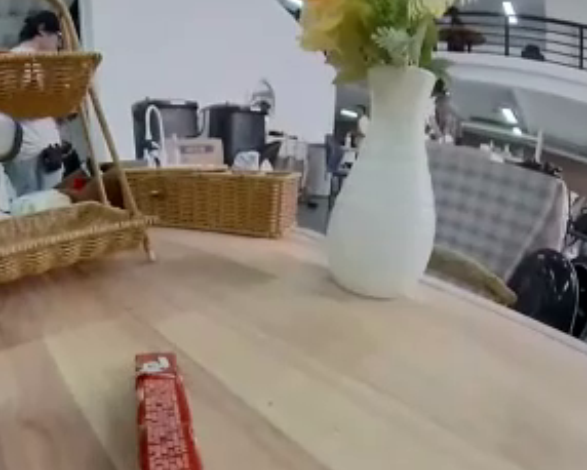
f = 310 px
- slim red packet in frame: yep
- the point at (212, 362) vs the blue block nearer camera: blue block not visible
